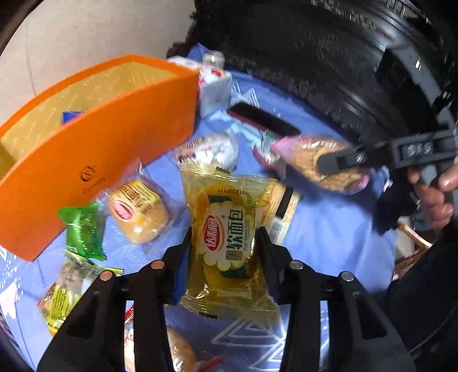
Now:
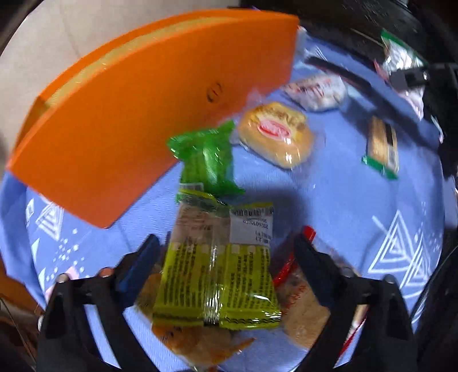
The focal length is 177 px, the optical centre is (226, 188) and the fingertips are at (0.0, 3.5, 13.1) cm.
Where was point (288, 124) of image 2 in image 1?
[135, 206]
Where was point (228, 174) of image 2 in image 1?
[99, 240]
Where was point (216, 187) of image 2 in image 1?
[84, 252]
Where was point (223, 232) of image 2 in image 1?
[79, 286]
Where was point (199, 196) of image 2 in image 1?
[73, 256]
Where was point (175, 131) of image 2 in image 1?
[62, 204]
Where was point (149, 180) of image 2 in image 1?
[56, 231]
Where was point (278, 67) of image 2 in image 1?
[170, 130]
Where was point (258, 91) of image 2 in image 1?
[139, 161]
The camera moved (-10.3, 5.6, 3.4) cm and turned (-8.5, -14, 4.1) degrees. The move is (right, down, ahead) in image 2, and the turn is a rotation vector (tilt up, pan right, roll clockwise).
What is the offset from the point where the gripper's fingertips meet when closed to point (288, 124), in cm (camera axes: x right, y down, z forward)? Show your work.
Match in image 1: (135, 206)
Lens distortion: too large to triangulate
Depth by eye ≈ 14.3 cm
Right of the camera ≈ 5.5 cm
Down from the camera ≈ -5.7 cm
Offset = (right, down, depth) − fingertips = (5.5, -5.7, 14.3) − (0.0, 3.5, 13.1) = (5.5, -9.2, 1.2) cm
Between the fingers? no
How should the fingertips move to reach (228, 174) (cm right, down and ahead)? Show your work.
Match in image 1: (99, 240)
Lens distortion: too large to triangulate
Depth by eye ≈ 14.6 cm
Right of the camera = (x − centre x) × depth / focal length = (228 − 226) × 14.6 / 177 = 0.2 cm
Down from the camera = (y − centre y) × depth / focal length = (174 − 188) × 14.6 / 177 = -1.2 cm
Offset = (right, down, depth) − fingertips = (0.2, -1.2, 14.6) − (0.0, 3.5, 13.1) = (0.2, -4.7, 1.5) cm
Between the fingers? no
